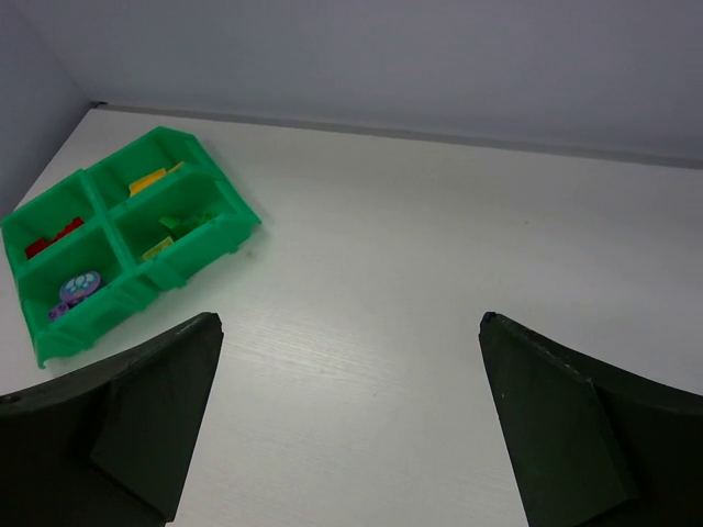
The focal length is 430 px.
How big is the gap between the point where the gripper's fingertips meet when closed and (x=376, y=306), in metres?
0.419

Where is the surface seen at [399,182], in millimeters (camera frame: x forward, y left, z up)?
(660, -78, 120)

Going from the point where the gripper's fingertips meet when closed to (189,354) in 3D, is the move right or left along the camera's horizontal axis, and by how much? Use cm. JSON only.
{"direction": "left", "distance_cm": 4.5}

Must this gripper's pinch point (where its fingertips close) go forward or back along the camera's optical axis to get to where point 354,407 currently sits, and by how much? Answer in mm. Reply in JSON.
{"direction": "forward", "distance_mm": 356}

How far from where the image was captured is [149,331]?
1.968 ft

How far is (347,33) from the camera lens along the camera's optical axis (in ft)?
1.945

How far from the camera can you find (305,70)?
2.199 feet

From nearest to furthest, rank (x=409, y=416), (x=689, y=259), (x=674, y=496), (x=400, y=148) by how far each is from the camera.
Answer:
(x=674, y=496)
(x=409, y=416)
(x=689, y=259)
(x=400, y=148)

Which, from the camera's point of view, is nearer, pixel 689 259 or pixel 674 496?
pixel 674 496

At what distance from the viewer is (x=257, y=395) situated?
1.742ft

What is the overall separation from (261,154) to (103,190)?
25.7 centimetres

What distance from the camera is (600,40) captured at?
504 millimetres

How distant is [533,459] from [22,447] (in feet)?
0.344

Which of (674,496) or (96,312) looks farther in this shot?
(96,312)

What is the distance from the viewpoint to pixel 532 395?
106mm

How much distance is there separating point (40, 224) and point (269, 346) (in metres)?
0.430

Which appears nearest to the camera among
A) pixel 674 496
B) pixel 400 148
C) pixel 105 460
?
pixel 674 496

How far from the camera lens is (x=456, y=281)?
1.853 feet

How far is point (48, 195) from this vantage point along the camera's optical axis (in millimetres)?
650

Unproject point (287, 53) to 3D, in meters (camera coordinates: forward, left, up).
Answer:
(0.652, 0.092, 0.316)

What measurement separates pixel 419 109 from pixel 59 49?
673 mm

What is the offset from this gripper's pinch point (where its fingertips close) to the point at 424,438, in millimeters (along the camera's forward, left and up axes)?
(328, -85, -175)

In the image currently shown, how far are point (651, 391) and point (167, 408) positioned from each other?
0.349ft

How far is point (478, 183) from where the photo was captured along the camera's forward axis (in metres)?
0.636

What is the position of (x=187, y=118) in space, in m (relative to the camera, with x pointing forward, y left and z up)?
(0.819, 0.305, 0.273)

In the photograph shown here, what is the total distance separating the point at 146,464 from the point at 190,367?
1.22 inches

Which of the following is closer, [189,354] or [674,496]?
[674,496]
